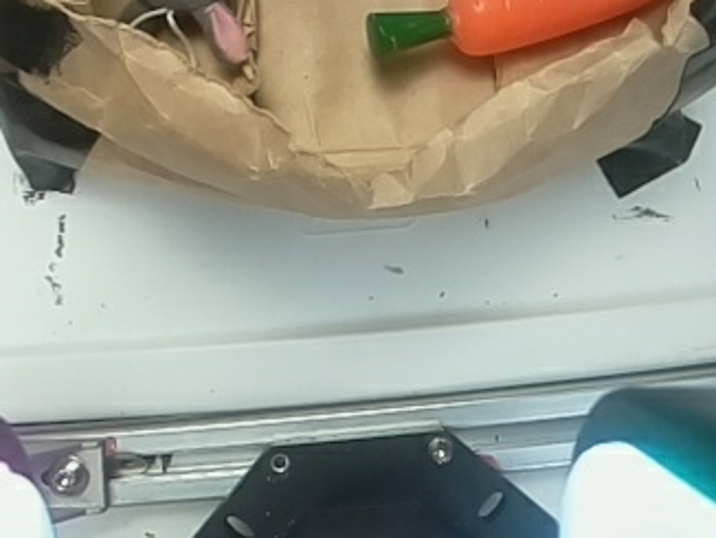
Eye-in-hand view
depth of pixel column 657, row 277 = 299 mm
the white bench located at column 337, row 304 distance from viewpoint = 290 mm
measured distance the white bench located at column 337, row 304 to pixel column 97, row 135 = 122 mm
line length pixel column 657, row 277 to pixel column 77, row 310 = 232 mm
